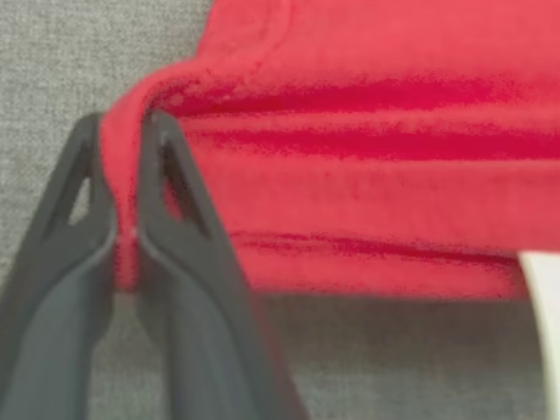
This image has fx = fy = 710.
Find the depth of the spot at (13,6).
approx. 14.3 cm
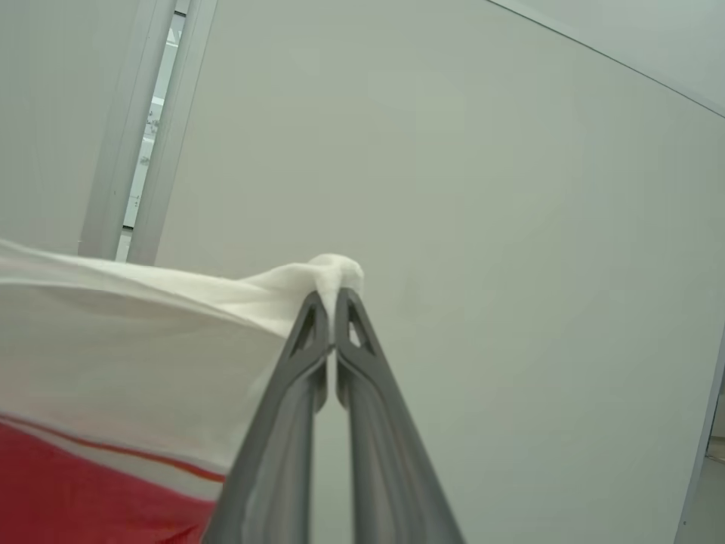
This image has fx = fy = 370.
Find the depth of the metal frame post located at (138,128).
approx. 44.4 cm
